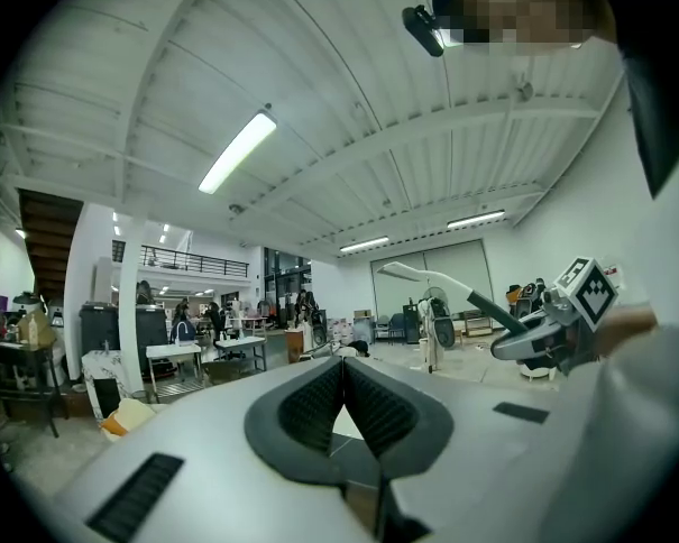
| camera depth of point <253, 228> (feet) | 11 |
| sensor-to-point <339, 229> distance (feet) | 13 |
| deeper object, point <245, 279> vs point <266, 211> | point <245, 279> |
| est. distance point <477, 144> to point <386, 297> (feet) | 14 |
